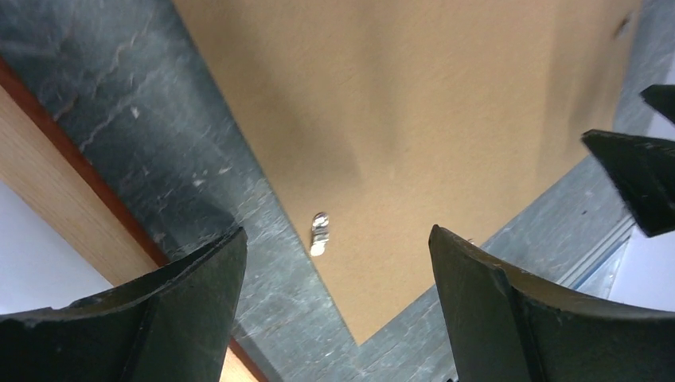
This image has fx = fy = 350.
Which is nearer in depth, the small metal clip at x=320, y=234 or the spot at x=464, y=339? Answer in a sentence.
I'd say the spot at x=464, y=339.

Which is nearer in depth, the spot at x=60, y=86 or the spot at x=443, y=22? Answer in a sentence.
I'd say the spot at x=60, y=86.

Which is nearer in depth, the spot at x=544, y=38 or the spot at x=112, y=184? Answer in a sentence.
I'd say the spot at x=112, y=184.

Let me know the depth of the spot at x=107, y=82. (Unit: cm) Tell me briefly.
10.3 centimetres.

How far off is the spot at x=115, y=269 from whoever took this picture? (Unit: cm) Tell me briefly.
Somewhere near 12.2 centimetres.

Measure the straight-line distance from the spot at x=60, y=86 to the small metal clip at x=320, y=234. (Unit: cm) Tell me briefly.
roughly 11.7 centimetres

